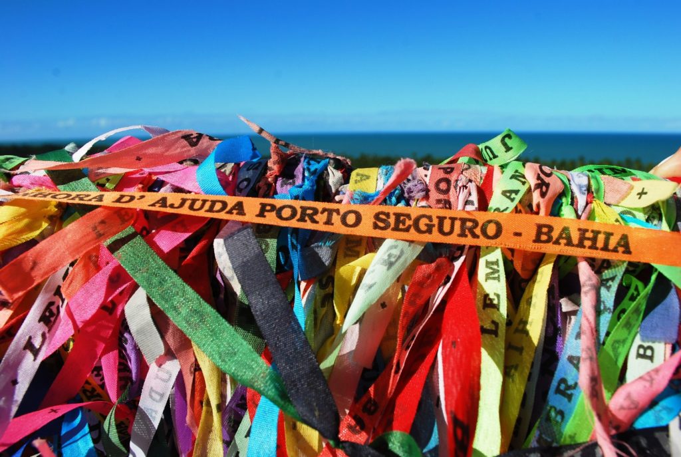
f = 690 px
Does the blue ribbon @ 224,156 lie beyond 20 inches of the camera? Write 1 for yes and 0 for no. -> 0
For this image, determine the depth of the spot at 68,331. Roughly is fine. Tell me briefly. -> Estimated at 9 inches.
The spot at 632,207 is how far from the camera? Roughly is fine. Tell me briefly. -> Its depth is about 8 inches.
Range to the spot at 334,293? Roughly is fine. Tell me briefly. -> 9 inches, roughly.
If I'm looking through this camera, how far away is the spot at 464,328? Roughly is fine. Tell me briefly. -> Its depth is about 8 inches.
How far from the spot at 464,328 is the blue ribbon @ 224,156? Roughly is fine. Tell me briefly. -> That's roughly 4 inches.
